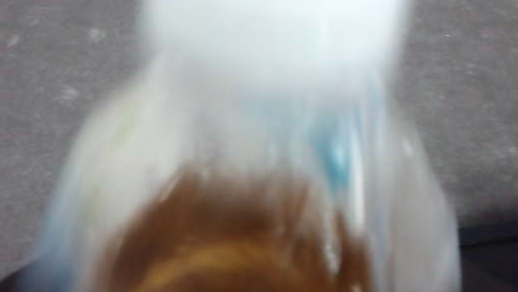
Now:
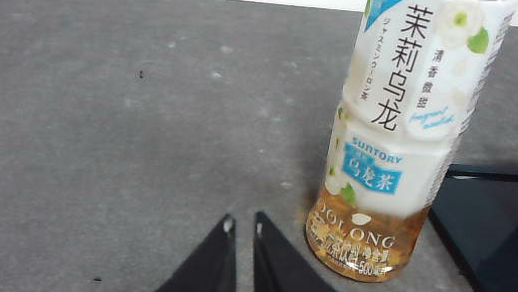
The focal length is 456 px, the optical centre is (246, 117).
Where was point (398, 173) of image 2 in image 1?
out of view
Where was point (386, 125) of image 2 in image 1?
out of view
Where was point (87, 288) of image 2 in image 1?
out of view
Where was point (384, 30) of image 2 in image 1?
out of view
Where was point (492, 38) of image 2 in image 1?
out of view
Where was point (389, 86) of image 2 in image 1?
out of view
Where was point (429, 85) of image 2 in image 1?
out of view
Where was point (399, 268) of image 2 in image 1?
out of view
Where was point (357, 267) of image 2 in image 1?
out of view
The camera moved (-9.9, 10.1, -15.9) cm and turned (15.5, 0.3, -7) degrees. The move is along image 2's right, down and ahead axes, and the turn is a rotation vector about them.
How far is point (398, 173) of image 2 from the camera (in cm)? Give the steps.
Match in image 1: out of view, so can't triangulate
Depth by eye ≈ 21.9 cm
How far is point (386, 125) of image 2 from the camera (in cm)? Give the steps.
Match in image 1: out of view, so can't triangulate
Depth by eye ≈ 21.0 cm
